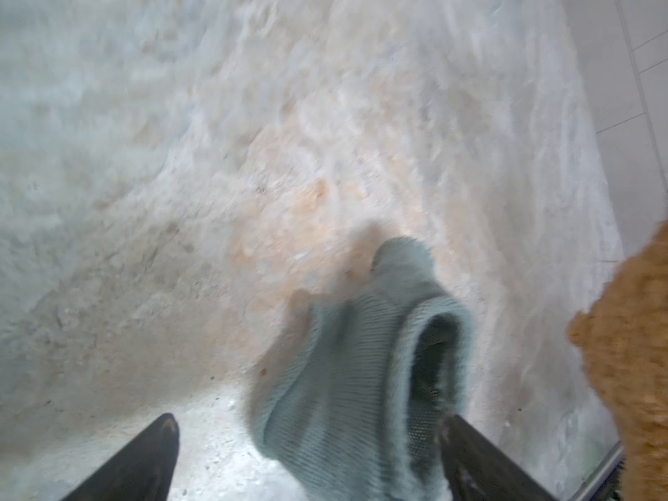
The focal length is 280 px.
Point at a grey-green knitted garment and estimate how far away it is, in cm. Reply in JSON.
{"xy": [347, 414], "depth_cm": 14.1}
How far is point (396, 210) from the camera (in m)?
0.236
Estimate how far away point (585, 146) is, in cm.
43.2
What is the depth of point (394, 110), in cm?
25.0
